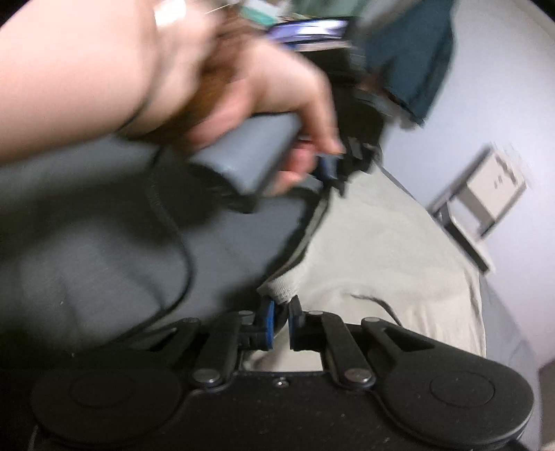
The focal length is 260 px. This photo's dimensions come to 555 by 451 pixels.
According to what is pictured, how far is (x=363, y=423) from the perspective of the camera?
0.04 m

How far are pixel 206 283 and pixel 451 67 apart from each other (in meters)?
1.74

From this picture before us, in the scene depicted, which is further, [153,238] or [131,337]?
[153,238]

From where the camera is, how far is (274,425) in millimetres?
40

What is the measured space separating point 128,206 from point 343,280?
0.20m

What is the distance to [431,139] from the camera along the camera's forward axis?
1324mm

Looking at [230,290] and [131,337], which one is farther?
[230,290]

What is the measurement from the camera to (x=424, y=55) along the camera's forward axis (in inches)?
37.48

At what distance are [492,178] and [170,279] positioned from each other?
5.597 ft

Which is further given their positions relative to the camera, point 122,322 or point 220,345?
point 122,322

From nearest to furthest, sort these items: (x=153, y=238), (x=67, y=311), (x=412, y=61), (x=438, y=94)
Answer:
(x=67, y=311)
(x=153, y=238)
(x=412, y=61)
(x=438, y=94)

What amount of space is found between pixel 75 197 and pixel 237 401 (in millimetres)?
202

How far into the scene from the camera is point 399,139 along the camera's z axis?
4.711ft

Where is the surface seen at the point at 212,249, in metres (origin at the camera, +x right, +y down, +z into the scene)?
(-0.054, 0.008, 0.194)

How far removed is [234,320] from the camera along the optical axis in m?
0.09

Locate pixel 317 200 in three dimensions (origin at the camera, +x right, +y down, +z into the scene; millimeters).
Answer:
(43, -47, 312)

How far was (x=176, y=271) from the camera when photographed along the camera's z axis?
0.17 metres

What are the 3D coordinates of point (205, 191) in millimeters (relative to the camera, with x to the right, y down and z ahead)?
(-72, -44, 229)

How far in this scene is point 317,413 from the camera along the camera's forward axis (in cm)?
4.3

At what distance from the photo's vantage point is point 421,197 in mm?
1513

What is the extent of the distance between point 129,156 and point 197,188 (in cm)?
8.0

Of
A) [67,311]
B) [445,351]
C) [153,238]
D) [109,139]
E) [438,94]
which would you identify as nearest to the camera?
[445,351]

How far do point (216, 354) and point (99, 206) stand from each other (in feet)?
0.55
